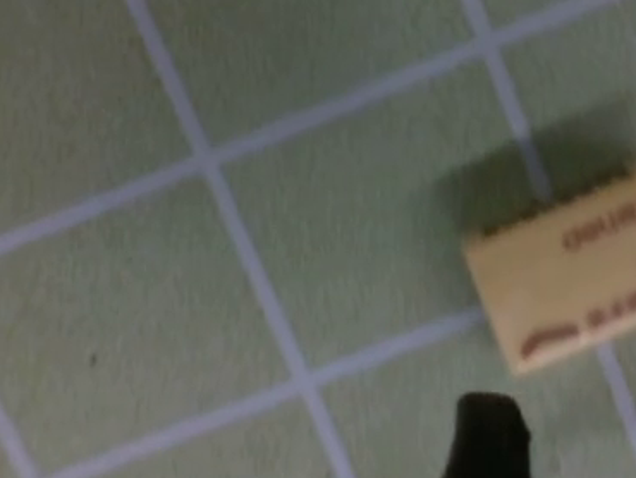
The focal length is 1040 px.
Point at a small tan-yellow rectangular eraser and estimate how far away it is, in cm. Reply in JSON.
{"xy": [580, 275], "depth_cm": 17.0}
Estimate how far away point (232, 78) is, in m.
0.168
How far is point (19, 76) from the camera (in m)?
0.166
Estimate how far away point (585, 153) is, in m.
0.174
